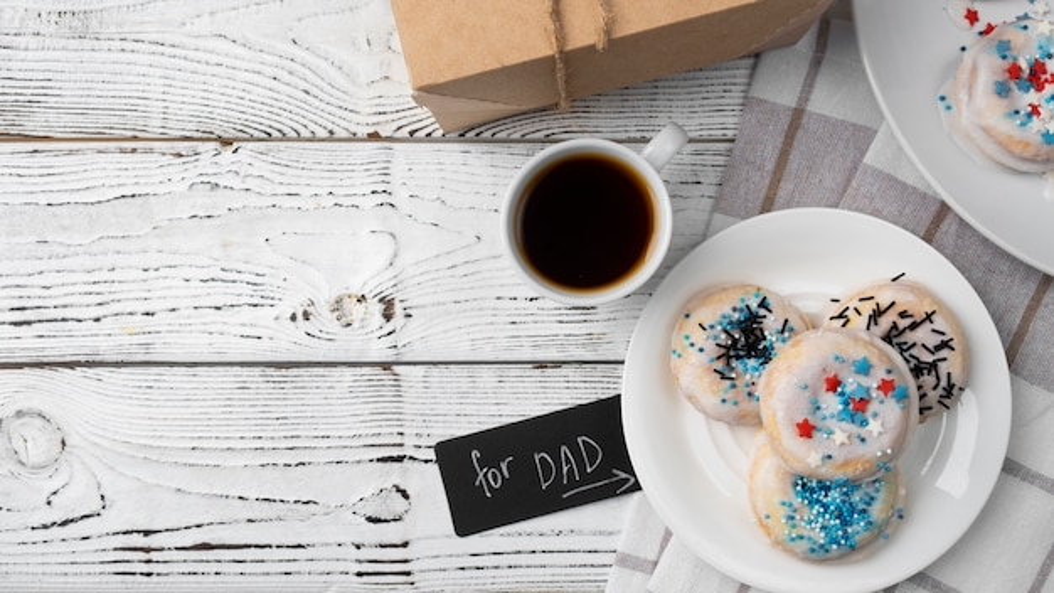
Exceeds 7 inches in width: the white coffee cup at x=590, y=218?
no
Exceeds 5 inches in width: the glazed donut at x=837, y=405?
no
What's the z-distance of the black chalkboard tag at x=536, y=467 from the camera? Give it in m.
Approximately 0.718 meters.
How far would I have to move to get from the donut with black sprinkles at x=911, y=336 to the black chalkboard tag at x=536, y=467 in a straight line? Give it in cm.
My estimate is 19.3 centimeters.
